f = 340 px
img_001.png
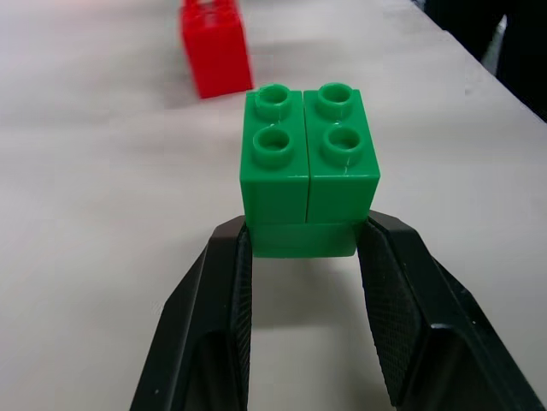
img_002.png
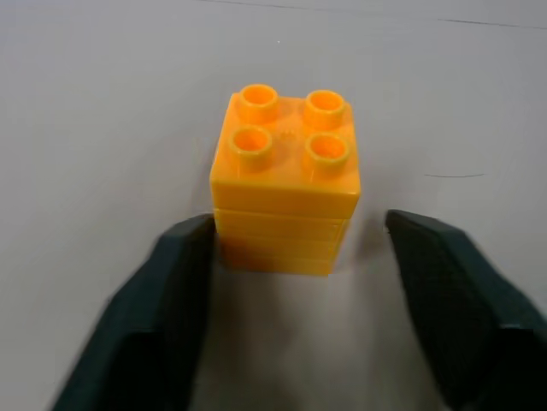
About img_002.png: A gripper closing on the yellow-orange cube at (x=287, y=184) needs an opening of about 0.033 meters.
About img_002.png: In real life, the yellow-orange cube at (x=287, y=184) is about 0.047 meters long.
